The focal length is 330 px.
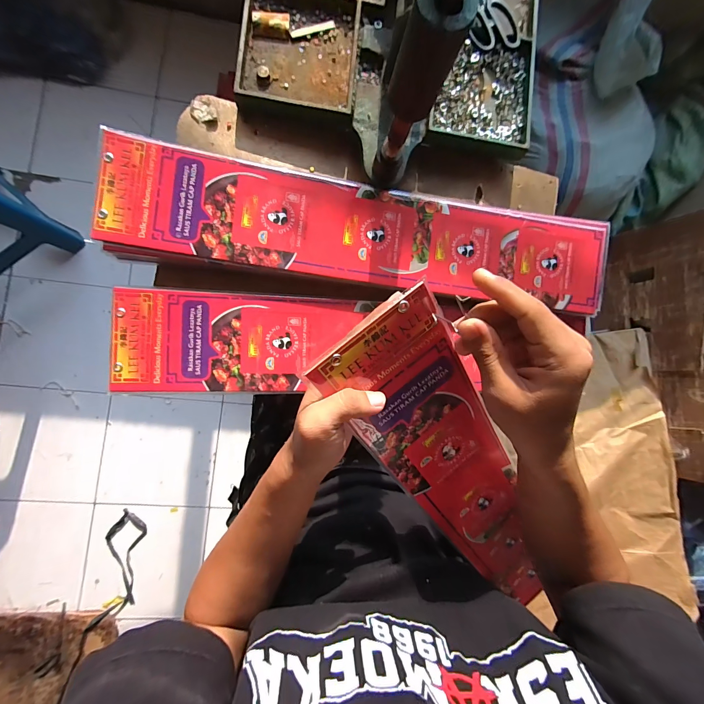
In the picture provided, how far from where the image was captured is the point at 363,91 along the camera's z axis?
38.0cm

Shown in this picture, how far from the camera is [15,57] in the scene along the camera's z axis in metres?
1.060

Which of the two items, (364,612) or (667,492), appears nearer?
(364,612)

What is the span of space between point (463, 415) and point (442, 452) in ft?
0.146

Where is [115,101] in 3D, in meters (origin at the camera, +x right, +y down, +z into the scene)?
(-0.792, -0.839, 1.106)

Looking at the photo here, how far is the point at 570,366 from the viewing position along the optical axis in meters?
0.206

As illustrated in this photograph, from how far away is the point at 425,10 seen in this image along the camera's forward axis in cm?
20.6

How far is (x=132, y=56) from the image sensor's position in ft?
3.710

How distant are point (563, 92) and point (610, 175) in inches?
10.66

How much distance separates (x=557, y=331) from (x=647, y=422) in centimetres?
128.1

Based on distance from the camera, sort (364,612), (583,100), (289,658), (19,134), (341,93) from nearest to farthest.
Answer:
(289,658) → (364,612) → (341,93) → (583,100) → (19,134)

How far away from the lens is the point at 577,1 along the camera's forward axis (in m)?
1.005

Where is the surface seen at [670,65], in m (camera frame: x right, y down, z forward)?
(1.056, -0.950, 1.098)

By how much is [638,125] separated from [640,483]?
3.692ft

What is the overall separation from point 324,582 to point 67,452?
1.062 meters

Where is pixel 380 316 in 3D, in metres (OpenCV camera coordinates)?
(0.020, -0.025, 0.235)

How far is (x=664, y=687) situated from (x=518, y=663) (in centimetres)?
9.7

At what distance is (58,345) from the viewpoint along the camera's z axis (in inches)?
41.10

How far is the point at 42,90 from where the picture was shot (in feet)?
3.563

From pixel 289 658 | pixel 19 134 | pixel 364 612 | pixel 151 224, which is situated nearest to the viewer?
pixel 289 658

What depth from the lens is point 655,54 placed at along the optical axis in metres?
0.910

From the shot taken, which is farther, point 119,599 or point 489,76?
point 119,599

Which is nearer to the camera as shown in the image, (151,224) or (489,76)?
(151,224)
